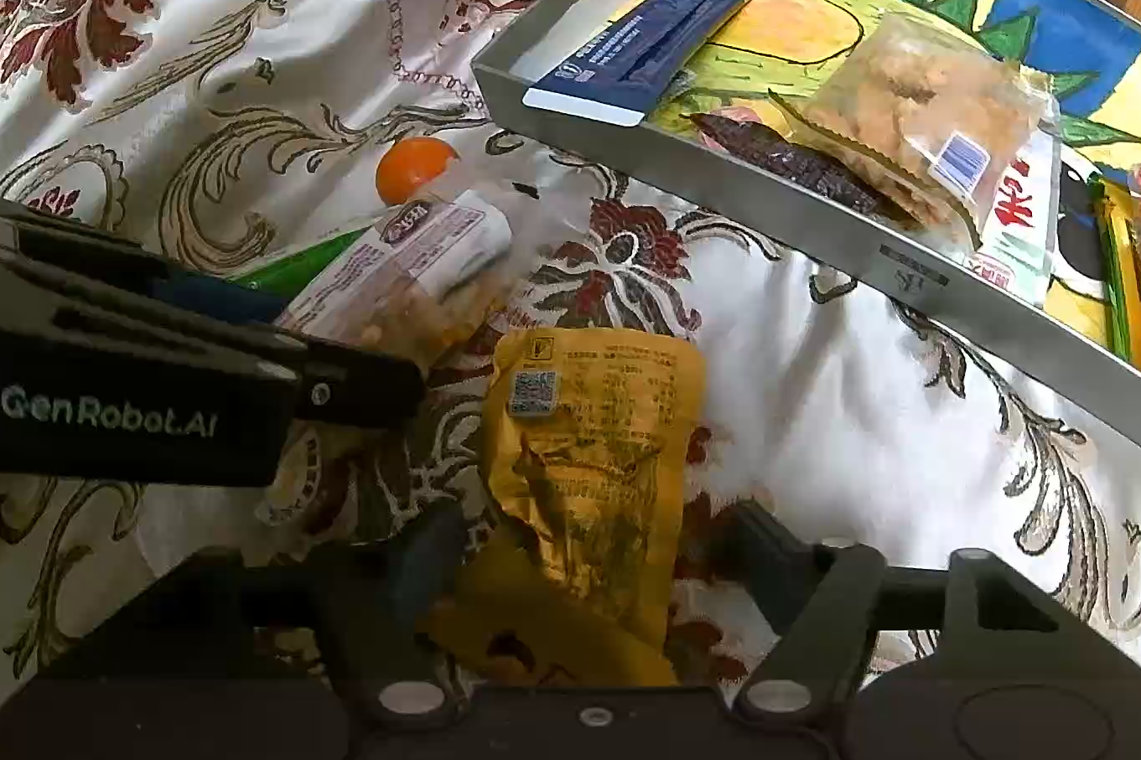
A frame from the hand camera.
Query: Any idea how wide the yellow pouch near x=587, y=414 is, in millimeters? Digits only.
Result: 51
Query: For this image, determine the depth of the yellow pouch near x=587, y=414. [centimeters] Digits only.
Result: 16.3
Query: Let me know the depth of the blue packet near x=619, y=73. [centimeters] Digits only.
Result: 21.4
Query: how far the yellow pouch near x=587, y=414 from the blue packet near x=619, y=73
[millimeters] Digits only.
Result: 131
